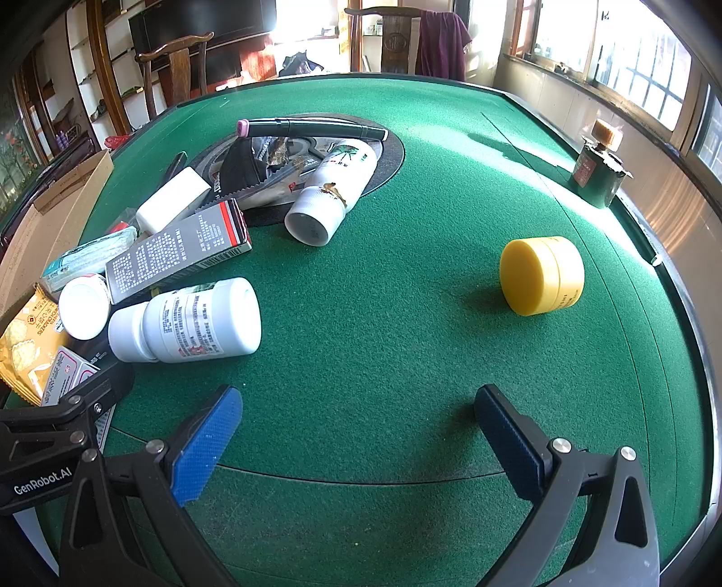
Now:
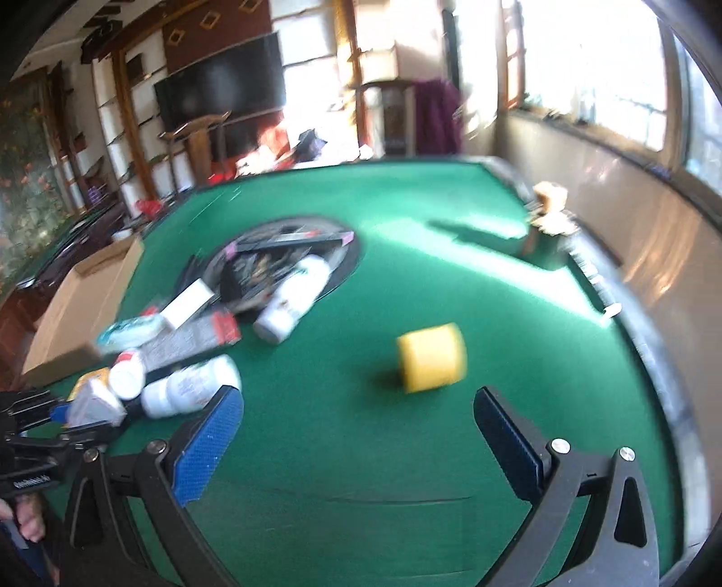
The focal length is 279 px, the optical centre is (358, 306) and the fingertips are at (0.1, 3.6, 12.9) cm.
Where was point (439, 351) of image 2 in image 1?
[565, 263]
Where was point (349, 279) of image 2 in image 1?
[396, 177]
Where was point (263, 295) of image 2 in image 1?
[289, 184]
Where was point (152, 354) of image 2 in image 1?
[121, 274]
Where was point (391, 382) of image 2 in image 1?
[488, 302]
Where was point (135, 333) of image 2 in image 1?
[97, 252]
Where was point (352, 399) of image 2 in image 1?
[442, 323]
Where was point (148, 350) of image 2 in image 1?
[115, 269]
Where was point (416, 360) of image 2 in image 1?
[541, 271]
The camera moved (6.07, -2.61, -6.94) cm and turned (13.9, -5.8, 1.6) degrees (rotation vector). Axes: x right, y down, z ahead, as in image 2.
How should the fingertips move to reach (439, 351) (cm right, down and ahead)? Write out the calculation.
Match in image 1: (565, 263)
Lens distortion: too large to triangulate
Depth ≈ 17.3 cm
Right of the camera ≈ 5.2 cm
Down from the camera ≈ 2.9 cm
Offset = (right, down, depth) − fingertips = (5.2, 2.9, 17.3) − (0.1, 3.6, 12.9) = (5.1, -0.7, 4.4) cm
If I closed now, would that point be between the fingertips? no
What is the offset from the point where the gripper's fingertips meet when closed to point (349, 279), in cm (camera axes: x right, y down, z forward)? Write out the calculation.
Match in image 1: (396, 177)
Lens distortion: small
Corrected for the turn = (396, 177) rotated by (-13.9, 5.8, -1.6) degrees = (419, 249)
Shift in x = 419 − 349 = 70 px
Pixels from centre = 419 − 358 = 61 px
Depth = (focal length × move right − pixels from centre × move ahead) / shift = (279 × 6.07 − 61 × (-6.94)) / 70 = (1693.53 − (-423.34)) / 70 = 2116.87 / 70 = 30.2 cm
Right of the camera = (x − centre x) × depth / focal length = (349 − 358) × 30.2 / 279 = -1.0 cm
Down from the camera = (y − centre y) × depth / focal length = (279 − 306) × 30.2 / 279 = -2.9 cm
Offset = (right, down, depth) − fingertips = (-1.0, -2.9, 30.2) − (0.1, 3.6, 12.9) = (-1.1, -6.5, 17.3) cm
If I closed now, would that point be between the fingertips? no
